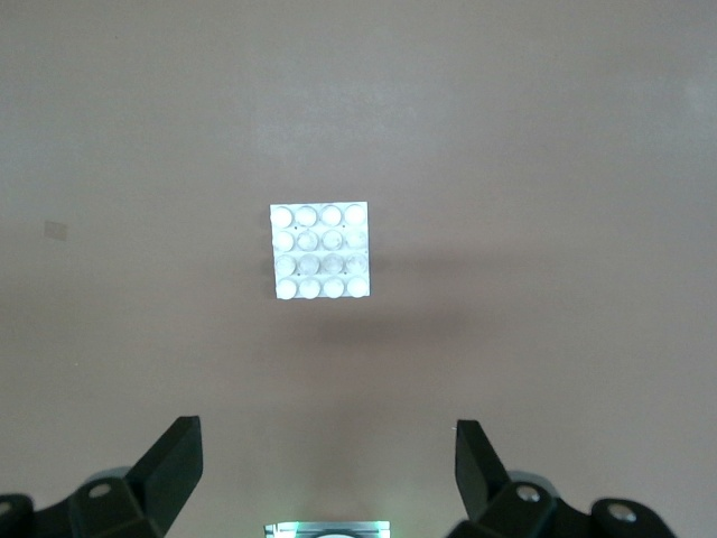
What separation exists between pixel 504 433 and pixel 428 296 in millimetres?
246

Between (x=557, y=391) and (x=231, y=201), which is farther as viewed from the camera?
(x=557, y=391)

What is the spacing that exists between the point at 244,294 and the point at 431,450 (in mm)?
364

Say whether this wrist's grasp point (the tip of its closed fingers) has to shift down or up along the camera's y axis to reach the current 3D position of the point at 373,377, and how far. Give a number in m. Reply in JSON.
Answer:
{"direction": "down", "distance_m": 0.095}

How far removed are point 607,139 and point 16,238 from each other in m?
0.80

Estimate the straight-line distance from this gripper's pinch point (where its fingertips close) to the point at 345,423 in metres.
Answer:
0.51

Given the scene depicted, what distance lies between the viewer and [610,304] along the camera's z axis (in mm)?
606

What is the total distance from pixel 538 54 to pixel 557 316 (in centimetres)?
34.7

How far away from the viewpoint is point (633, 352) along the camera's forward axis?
24.47 inches

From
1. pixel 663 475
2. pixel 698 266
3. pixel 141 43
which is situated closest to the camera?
pixel 141 43

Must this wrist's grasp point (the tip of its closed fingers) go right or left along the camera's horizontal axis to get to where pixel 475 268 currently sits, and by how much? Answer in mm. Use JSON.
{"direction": "right", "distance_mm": 167}

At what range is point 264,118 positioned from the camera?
1.810 feet

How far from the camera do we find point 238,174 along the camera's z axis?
567mm

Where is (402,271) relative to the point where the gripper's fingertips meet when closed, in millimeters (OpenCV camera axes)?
(68, -58, 432)

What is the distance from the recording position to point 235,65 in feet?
1.76

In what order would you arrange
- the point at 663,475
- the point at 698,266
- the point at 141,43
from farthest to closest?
the point at 663,475, the point at 698,266, the point at 141,43

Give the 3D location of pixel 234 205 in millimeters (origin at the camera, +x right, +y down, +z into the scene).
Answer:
(-168, -87, 576)

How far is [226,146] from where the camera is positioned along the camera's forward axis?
22.01 inches

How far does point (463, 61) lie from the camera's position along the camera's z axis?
537mm

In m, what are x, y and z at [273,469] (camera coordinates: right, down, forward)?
(-0.134, 0.304, 0.662)

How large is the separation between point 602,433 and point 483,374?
0.690 ft

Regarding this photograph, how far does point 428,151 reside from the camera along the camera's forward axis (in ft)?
1.84

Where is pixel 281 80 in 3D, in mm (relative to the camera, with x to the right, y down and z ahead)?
(-100, -239, 541)

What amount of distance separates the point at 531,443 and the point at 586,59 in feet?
1.77

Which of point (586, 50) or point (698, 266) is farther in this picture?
point (698, 266)

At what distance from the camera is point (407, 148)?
0.56 metres

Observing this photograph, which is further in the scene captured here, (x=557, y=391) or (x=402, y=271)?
(x=557, y=391)
